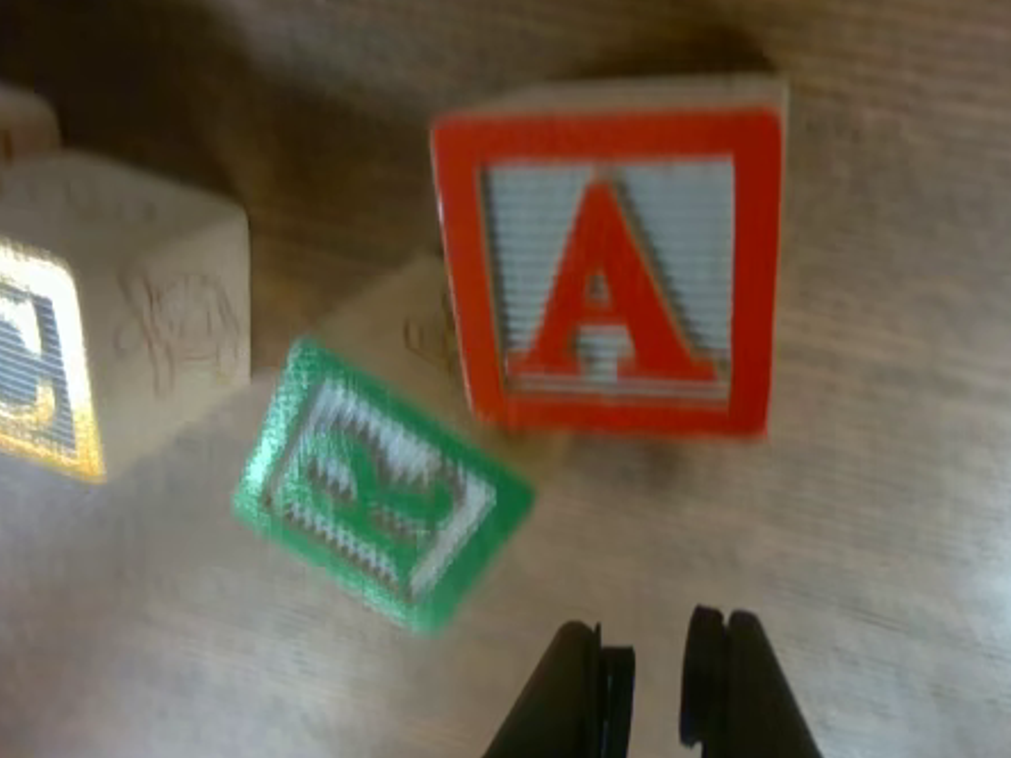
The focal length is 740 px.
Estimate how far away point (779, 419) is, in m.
0.10
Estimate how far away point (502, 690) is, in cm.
14.2
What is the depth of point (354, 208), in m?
0.10
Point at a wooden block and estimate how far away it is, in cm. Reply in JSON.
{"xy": [385, 485], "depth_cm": 8.4}
